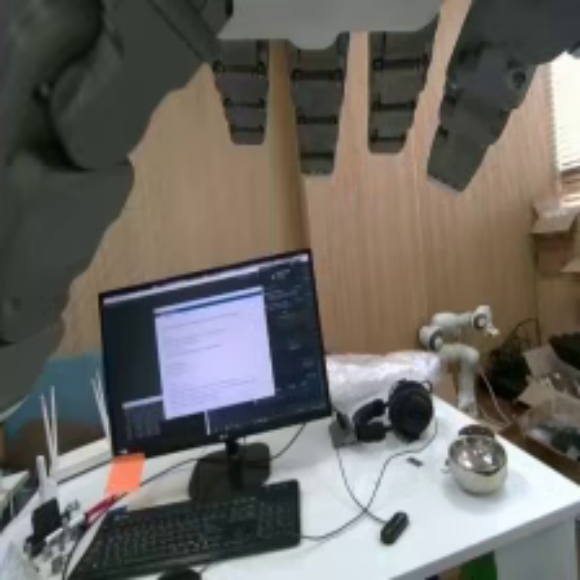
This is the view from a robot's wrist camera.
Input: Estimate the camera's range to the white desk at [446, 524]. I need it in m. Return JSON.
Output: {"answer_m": 0.642}
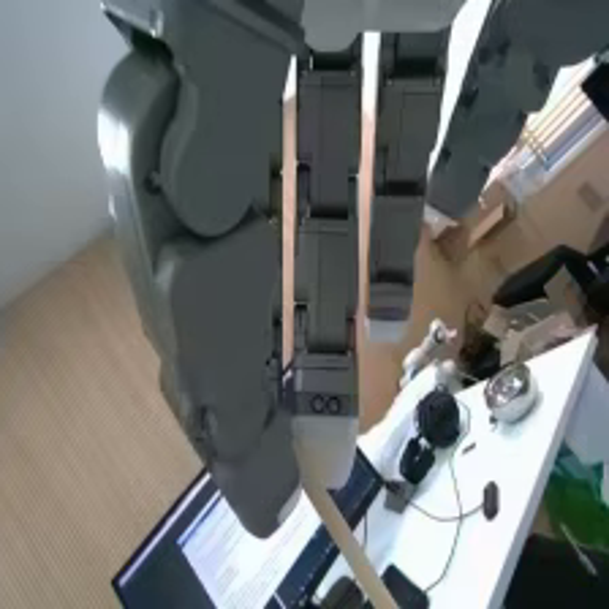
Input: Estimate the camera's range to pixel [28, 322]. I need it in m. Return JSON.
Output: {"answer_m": 2.382}
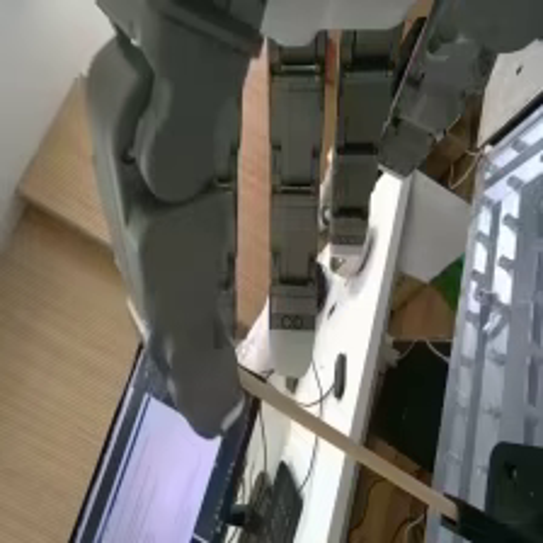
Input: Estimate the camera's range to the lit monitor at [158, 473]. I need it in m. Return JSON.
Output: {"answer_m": 0.792}
